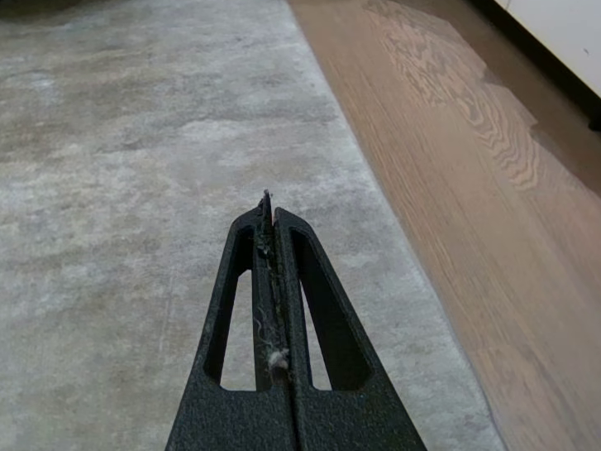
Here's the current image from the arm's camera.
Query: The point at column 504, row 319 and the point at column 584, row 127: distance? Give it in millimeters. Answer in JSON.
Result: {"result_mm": 604}
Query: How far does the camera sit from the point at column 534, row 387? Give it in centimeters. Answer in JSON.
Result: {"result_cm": 83.6}
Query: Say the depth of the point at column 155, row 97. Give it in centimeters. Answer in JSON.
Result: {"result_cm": 127.8}
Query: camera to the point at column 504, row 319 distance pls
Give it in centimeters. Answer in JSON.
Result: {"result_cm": 91.5}
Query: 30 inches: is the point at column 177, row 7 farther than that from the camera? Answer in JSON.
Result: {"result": true}
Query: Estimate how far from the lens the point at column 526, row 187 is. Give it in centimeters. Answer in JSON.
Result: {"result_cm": 114.4}
